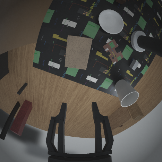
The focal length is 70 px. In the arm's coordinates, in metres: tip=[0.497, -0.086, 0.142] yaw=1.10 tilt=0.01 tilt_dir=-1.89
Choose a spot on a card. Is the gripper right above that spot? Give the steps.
Card: pixel (113, 51)
Where the gripper would land: (79, 69)
Offset right in the picture: about 0.130 m
Offset up in the picture: about 0.081 m
Picture right, in the arm's axes = (cos(yaw), sin(yaw)) = (cos(1.10), sin(1.10)) = (0.454, 0.891)
Picture up, in the arm's axes = (-sin(yaw), cos(yaw)) = (-0.891, 0.454)
Move = offset right * picture right + offset up * picture up = 0.130 * (0.454, 0.891) + 0.081 * (-0.891, 0.454) = (-0.013, 0.153) m
Target = tip + move = (0.497, -0.086) + (-0.013, 0.153) = (0.484, 0.067) m
Distance to move = sqrt((-0.013)^2 + 0.153^2) = 0.154 m
Lined up (within 0.02 m)? 0.154 >= 0.02, so no
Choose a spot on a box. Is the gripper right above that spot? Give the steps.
Box: pixel (77, 52)
Where the gripper would land: (79, 69)
Offset right in the picture: about -0.003 m
Offset up in the picture: about 0.086 m
Picture right, in the arm's axes = (cos(yaw), sin(yaw)) = (cos(1.10), sin(1.10)) = (0.454, 0.891)
Picture up, in the arm's axes = (-sin(yaw), cos(yaw)) = (-0.891, 0.454)
Move = offset right * picture right + offset up * picture up = -0.003 * (0.454, 0.891) + 0.086 * (-0.891, 0.454) = (-0.078, 0.036) m
Target = tip + move = (0.497, -0.086) + (-0.078, 0.036) = (0.419, -0.050) m
Distance to move = sqrt((-0.078)^2 + 0.036^2) = 0.086 m
Lined up (within 0.02 m)? 0.086 >= 0.02, so no
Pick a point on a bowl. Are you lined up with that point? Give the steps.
Bowl: pixel (111, 21)
Where the gripper would land: (79, 69)
Offset right in the picture: about 0.110 m
Offset up in the picture: about 0.193 m
Picture right, in the arm's axes = (cos(yaw), sin(yaw)) = (cos(1.10), sin(1.10)) = (0.454, 0.891)
Picture up, in the arm's axes = (-sin(yaw), cos(yaw)) = (-0.891, 0.454)
Move = offset right * picture right + offset up * picture up = 0.110 * (0.454, 0.891) + 0.193 * (-0.891, 0.454) = (-0.122, 0.186) m
Target = tip + move = (0.497, -0.086) + (-0.122, 0.186) = (0.375, 0.100) m
Distance to move = sqrt((-0.122)^2 + 0.186^2) = 0.222 m
Lined up (within 0.02 m)? 0.222 >= 0.02, so no
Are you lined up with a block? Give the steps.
Block: pixel (134, 64)
Where the gripper would land: (79, 69)
Offset right in the picture: about 0.230 m
Offset up in the picture: about 0.043 m
Picture right, in the arm's axes = (cos(yaw), sin(yaw)) = (cos(1.10), sin(1.10)) = (0.454, 0.891)
Picture up, in the arm's axes = (-sin(yaw), cos(yaw)) = (-0.891, 0.454)
Move = offset right * picture right + offset up * picture up = 0.230 * (0.454, 0.891) + 0.043 * (-0.891, 0.454) = (0.066, 0.224) m
Target = tip + move = (0.497, -0.086) + (0.066, 0.224) = (0.563, 0.138) m
Distance to move = sqrt(0.066^2 + 0.224^2) = 0.234 m
Lined up (within 0.02 m)? 0.234 >= 0.02, so no
